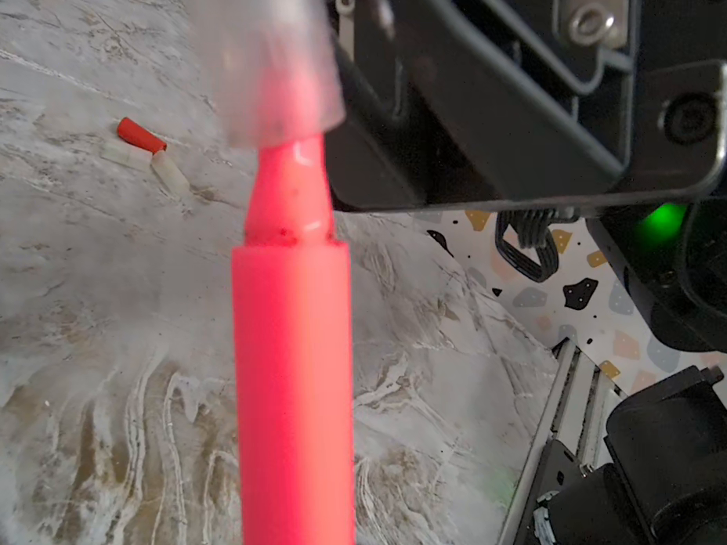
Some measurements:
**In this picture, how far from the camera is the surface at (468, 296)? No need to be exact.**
24 inches.

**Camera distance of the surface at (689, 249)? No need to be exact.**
8 inches.

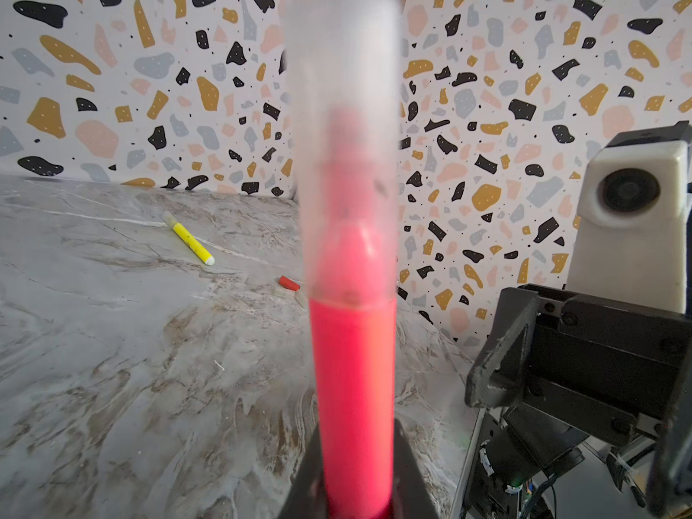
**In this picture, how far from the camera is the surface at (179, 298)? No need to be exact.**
16 inches.

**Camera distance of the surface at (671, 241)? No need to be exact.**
5 inches.

